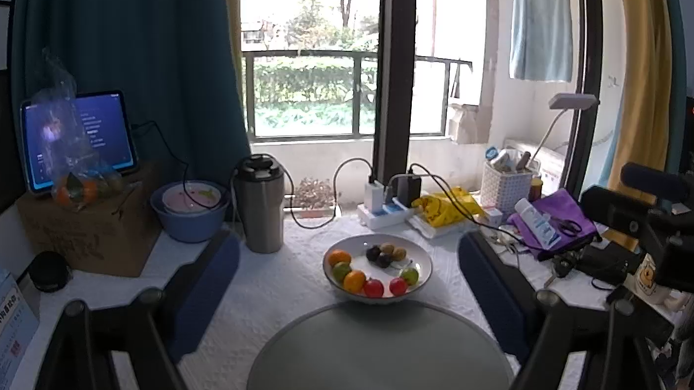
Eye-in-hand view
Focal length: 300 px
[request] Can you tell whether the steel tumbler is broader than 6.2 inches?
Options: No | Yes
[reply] No
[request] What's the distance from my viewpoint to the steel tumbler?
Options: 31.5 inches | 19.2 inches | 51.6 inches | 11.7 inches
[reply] 19.2 inches
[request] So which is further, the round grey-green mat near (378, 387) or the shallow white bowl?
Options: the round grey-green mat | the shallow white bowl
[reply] the shallow white bowl
